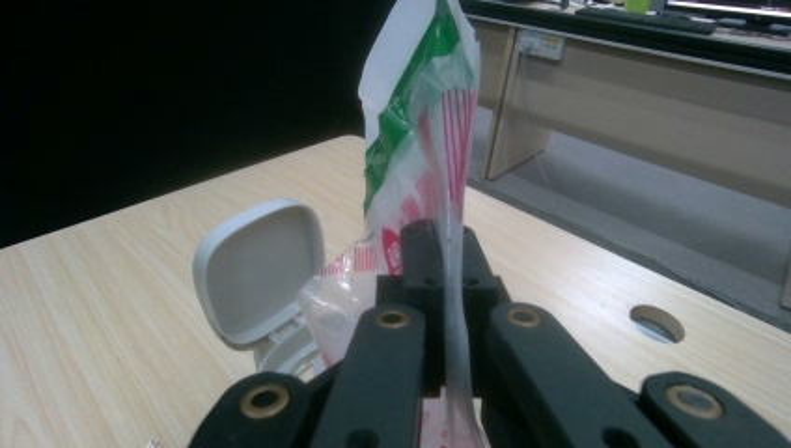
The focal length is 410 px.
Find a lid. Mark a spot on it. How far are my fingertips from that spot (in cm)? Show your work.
Where the fingertips would meet: pixel (426, 247), depth: about 11.2 cm
Lid: pixel (260, 256), depth: about 21.4 cm
Ahead = object depth - fingertip depth = 21.4 - 11.2 = 10.2 cm
Right of the fingertips: about -8.0 cm
Down from the fingertips: about 1.1 cm
Straight-line distance = sqrt(ahead^2 + right^2 + down^2) = sqrt(10.2^2 + (-8.0)^2 + 1.1^2) = 13.0 cm
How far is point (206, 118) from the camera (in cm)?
63.7
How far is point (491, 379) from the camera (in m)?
0.073
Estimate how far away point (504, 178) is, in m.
2.076
